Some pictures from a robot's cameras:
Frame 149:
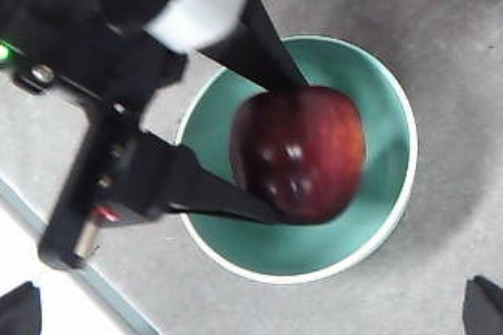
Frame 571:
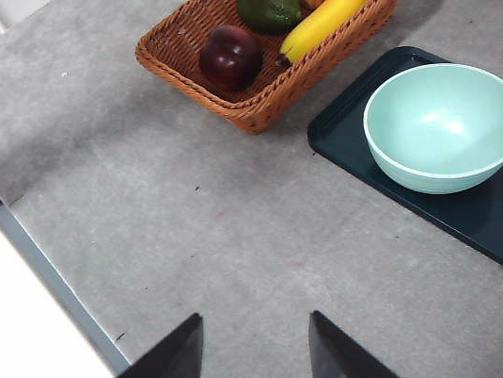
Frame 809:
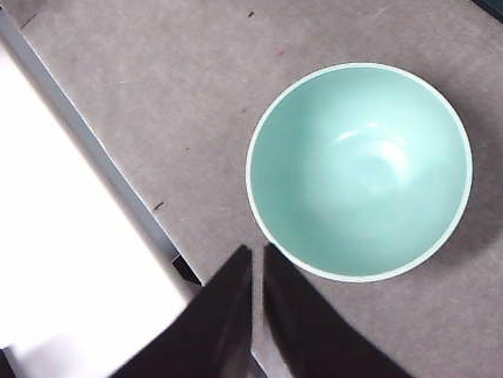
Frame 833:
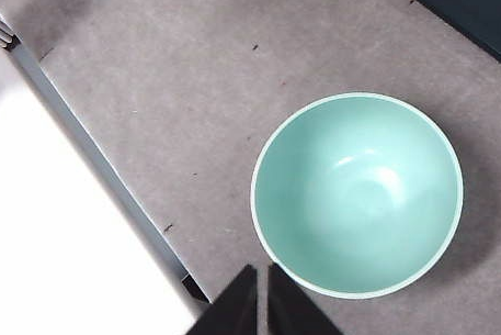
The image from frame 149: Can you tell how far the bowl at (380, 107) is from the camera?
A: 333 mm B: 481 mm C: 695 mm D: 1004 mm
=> A
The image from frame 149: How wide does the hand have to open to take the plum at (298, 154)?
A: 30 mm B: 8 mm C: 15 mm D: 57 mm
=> D
